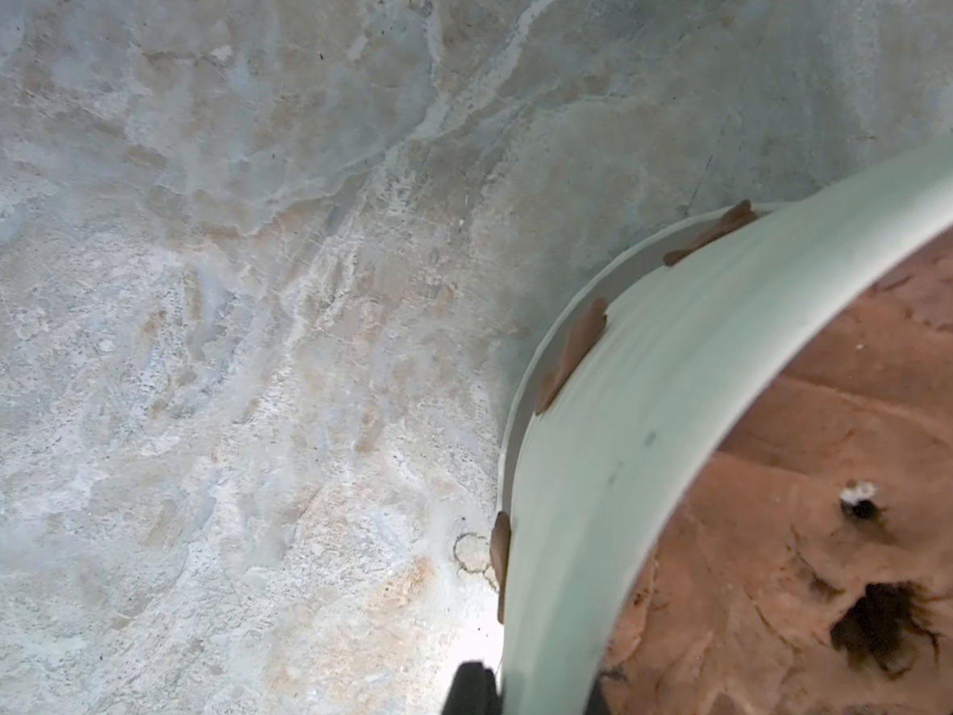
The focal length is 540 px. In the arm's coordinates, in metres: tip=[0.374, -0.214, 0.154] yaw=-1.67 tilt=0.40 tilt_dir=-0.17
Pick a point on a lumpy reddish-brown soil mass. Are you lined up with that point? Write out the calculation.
Lumpy reddish-brown soil mass: at (935, 628)
Going straight down, the gripper lands at: (528, 683)
Offset right in the image ~ 0.091 m
Offset up in the image ~ -0.004 m
Image right, in the arm's axes = (cos(yaw), sin(yaw)) = (cos(-1.67), sin(-1.67)) = (-0.099, -0.995)
Image up, in the arm's axes = (-sin(yaw), cos(yaw)) = (0.995, -0.099)
Move = offset right * image right + offset up * image up = 0.091 * (-0.099, -0.995) + (-0.004) * (0.995, -0.099) = (-0.013, -0.090) m
New position = tip + move = (0.374, -0.214) + (-0.013, -0.090) = (0.361, -0.304) m
Length of the move = sqrt((-0.013)**2 + (-0.090)**2) = 0.091 m
Lined up (within 0.02 m)? 0.091 >= 0.02, so no
